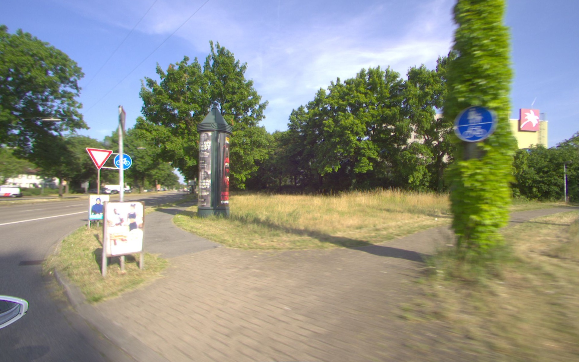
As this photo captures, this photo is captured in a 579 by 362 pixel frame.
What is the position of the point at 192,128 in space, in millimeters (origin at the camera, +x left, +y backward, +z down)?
(7166, -21895, -4164)

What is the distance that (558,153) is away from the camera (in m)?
26.6

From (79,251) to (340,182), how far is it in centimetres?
3193

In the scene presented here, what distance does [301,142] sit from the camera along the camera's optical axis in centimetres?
3905

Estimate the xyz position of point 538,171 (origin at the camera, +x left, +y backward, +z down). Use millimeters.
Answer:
(-22609, -26929, -1304)

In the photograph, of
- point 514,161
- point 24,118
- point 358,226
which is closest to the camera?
point 514,161

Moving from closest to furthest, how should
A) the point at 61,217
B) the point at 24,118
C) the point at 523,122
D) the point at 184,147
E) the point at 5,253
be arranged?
the point at 5,253 → the point at 61,217 → the point at 184,147 → the point at 24,118 → the point at 523,122

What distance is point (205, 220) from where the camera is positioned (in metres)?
12.9

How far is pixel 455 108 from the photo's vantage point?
517 cm

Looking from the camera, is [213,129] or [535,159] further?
[535,159]

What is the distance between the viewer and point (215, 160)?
13.9 m

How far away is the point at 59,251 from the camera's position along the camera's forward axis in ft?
24.0

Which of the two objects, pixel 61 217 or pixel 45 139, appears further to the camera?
pixel 45 139

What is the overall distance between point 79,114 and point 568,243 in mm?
32713

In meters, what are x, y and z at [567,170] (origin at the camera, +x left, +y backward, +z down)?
(-23.33, -24.84, -1.27)

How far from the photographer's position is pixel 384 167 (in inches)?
1569

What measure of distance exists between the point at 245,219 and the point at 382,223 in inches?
208

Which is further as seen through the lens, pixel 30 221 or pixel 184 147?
pixel 184 147

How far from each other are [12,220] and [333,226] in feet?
49.6

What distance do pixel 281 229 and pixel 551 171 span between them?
28.6m

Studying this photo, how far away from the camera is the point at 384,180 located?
3463cm

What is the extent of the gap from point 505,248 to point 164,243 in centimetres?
769

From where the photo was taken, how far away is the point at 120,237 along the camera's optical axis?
5.12 meters
